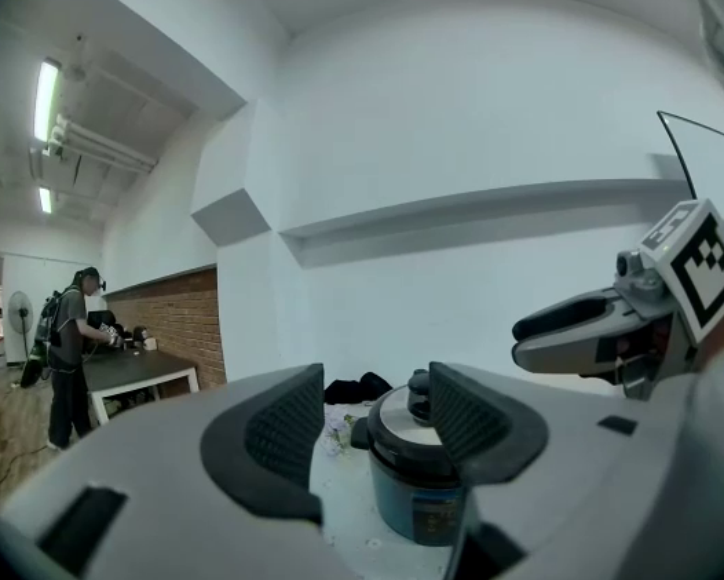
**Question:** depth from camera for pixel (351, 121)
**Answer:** 68.9 cm.

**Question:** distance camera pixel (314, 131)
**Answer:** 74.9 cm.

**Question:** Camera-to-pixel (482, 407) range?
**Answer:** 7.1 cm.

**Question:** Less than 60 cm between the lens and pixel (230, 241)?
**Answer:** No.

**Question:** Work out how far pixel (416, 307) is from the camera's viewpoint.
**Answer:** 78.9 cm.

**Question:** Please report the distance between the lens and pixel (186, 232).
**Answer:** 116.1 cm.

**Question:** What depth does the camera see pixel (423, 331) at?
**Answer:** 78.2 cm.

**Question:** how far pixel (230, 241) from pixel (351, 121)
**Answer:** 76.4 cm.

